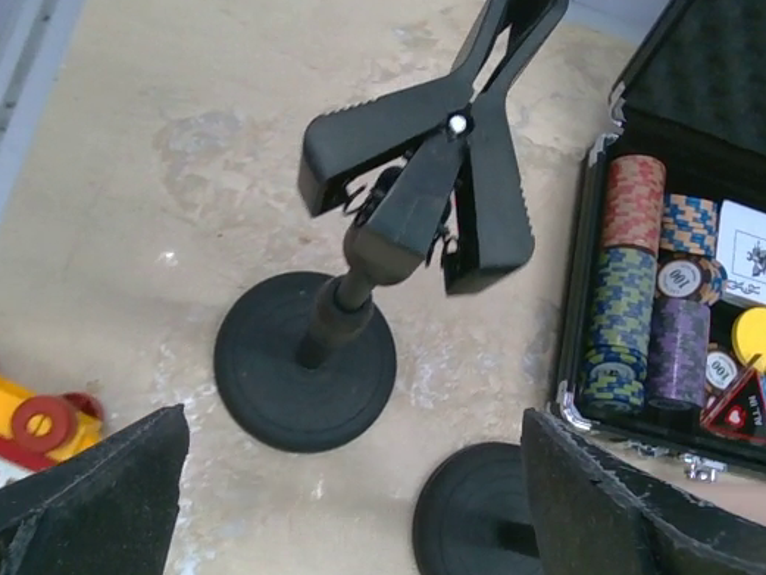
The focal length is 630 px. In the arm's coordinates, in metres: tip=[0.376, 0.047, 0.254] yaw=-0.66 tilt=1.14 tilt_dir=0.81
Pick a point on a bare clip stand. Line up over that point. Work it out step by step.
Bare clip stand: at (266, 361)
Spot straight below the gripper: (280, 470)
Gap right in the image ≈ -0.012 m
Gap up in the image ≈ 0.060 m
Image right, in the arm's axes = (cos(yaw), sin(yaw)) = (cos(-0.66), sin(-0.66)) = (0.790, -0.613)
Image up, in the arm's axes = (-sin(yaw), cos(yaw)) = (0.613, 0.790)
Move = gap right × image right + gap up × image up = -0.012 × (0.790, -0.613) + 0.060 × (0.613, 0.790) = (0.027, 0.055) m
Goal = tip + move = (0.376, 0.047) + (0.027, 0.055) = (0.403, 0.102) m
Length of the move = √(0.027² + 0.055²) = 0.061 m
Lined up before moving (within 0.02 m)? 0.061 ≥ 0.02, so no
